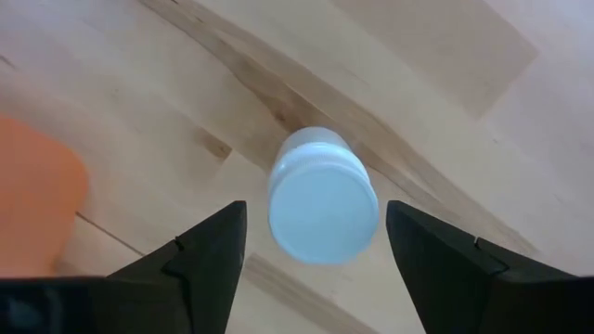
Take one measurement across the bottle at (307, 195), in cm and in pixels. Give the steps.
True size ≈ 3.5 cm
Edges: (268, 195), (375, 195)
Size in the image = 375 − 268 = 107 px
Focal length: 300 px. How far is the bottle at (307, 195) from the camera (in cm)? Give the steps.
Distance from the camera = focal length × true size / size in the image = 300 × 3.5 / 107 = 9.8 cm
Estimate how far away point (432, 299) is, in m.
0.08
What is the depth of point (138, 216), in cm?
17.6
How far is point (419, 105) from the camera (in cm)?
15.9
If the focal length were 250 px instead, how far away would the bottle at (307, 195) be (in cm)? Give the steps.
Distance from the camera = focal length × true size / size in the image = 250 × 3.5 / 107 = 8.2 cm
